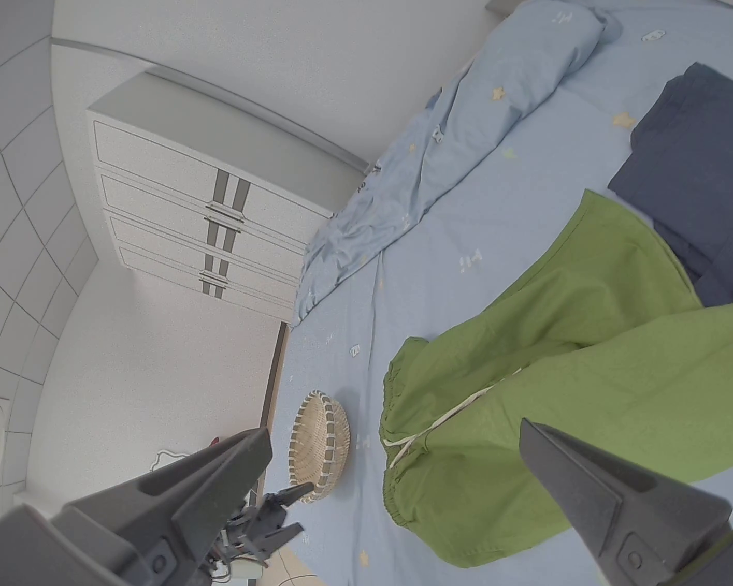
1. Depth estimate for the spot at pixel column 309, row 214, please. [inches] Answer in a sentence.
The distance from the camera to the spot at pixel column 309, row 214 is 56.5 inches.
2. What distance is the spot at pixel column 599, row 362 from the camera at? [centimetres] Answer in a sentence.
The depth of the spot at pixel column 599, row 362 is 15.5 centimetres.
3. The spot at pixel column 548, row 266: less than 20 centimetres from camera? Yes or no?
no
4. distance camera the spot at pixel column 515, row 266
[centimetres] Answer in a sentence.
Seen from the camera, the spot at pixel column 515, row 266 lies at a depth of 35.9 centimetres.
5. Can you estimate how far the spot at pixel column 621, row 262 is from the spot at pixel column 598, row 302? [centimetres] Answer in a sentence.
distance from the spot at pixel column 598, row 302 to the spot at pixel column 621, row 262 is roughly 5.9 centimetres
